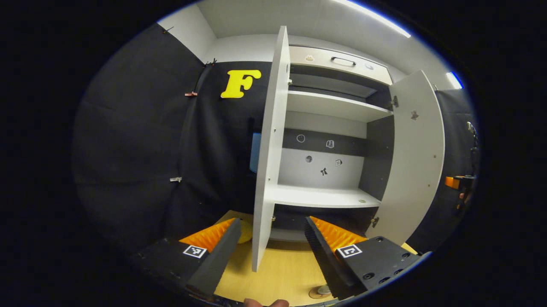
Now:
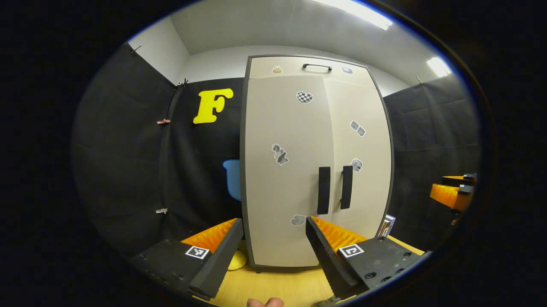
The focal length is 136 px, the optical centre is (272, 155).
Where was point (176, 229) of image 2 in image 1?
[186, 200]
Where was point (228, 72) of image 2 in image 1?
[256, 56]
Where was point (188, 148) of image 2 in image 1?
[212, 120]
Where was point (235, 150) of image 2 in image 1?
[259, 125]
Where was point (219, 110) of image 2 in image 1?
[246, 87]
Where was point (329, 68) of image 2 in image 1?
[353, 63]
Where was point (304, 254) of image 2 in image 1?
hidden
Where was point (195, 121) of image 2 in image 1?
[222, 95]
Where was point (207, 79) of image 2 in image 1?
[235, 61]
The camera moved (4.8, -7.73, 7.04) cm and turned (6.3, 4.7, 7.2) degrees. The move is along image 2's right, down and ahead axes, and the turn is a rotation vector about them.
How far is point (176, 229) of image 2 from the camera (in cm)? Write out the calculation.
In image 1: (186, 200)
Lens distortion: too large to triangulate
Depth ≈ 73.1 cm
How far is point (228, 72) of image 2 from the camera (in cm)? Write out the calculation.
In image 1: (256, 56)
Lens distortion: too large to triangulate
Depth ≈ 94.0 cm
